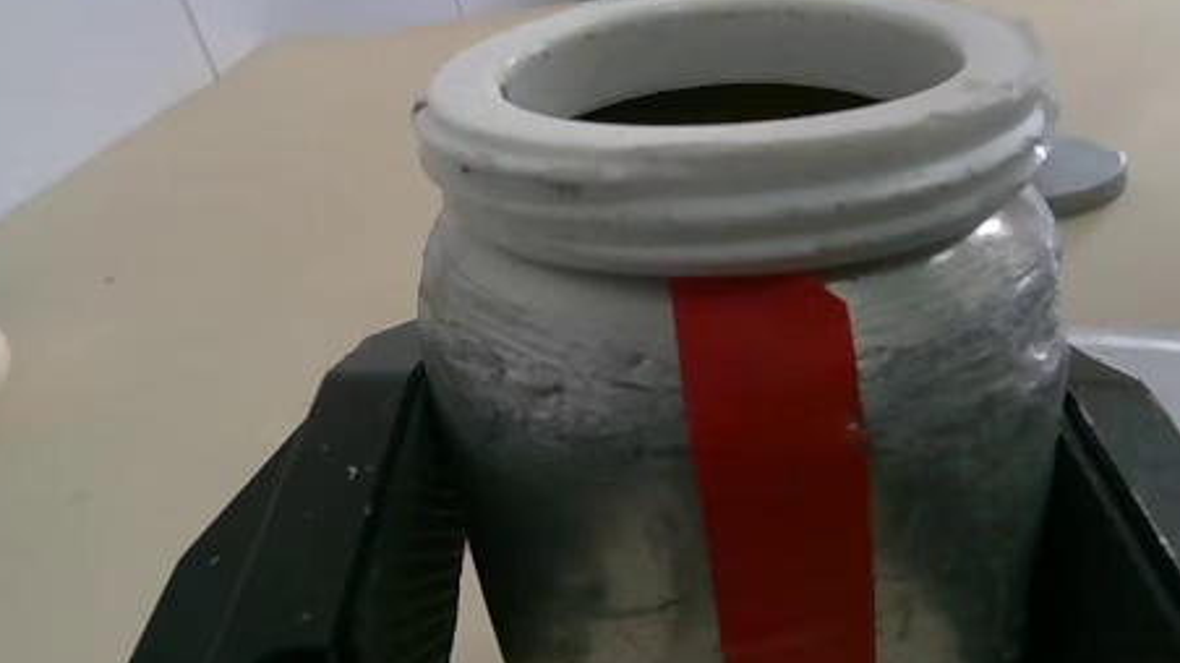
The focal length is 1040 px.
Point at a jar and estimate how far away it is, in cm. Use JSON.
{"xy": [745, 353], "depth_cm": 6.0}
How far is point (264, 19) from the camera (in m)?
0.830
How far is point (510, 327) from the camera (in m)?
0.065
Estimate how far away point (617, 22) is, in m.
0.081
